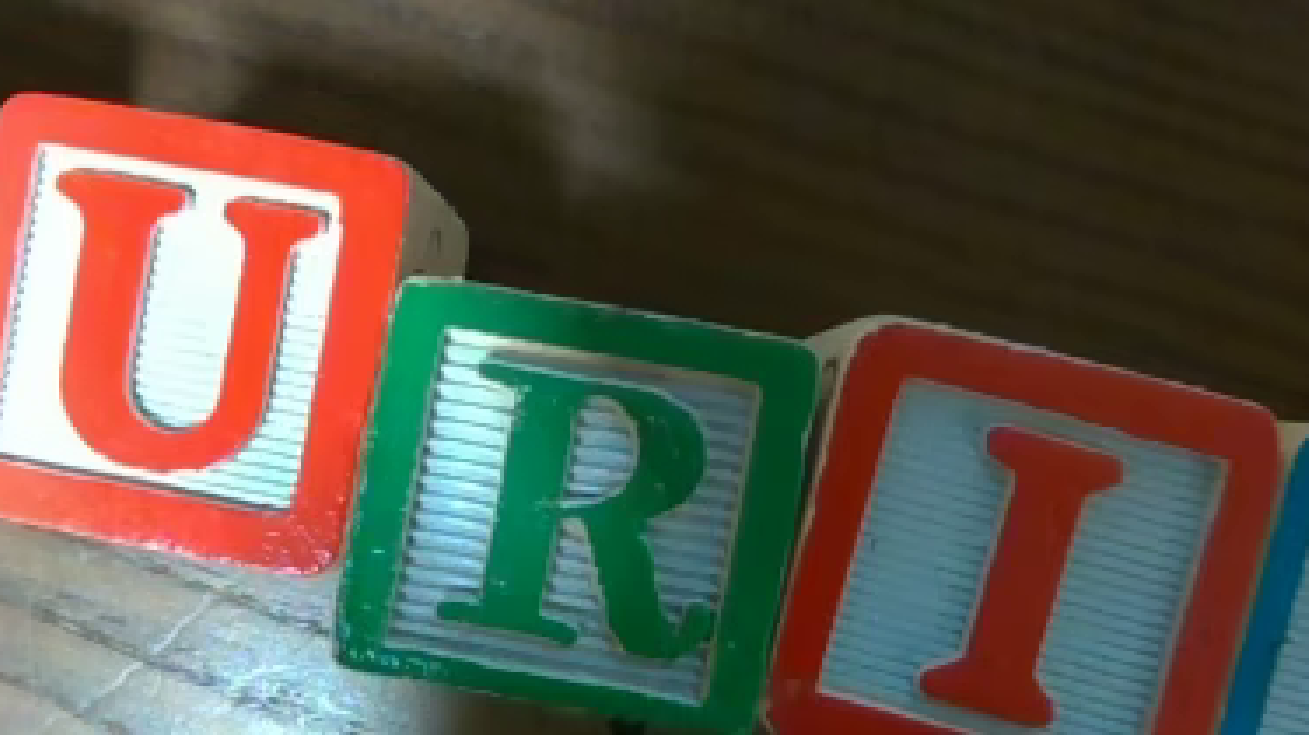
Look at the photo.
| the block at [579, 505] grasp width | 2.9 cm |
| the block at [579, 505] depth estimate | 7.8 cm |
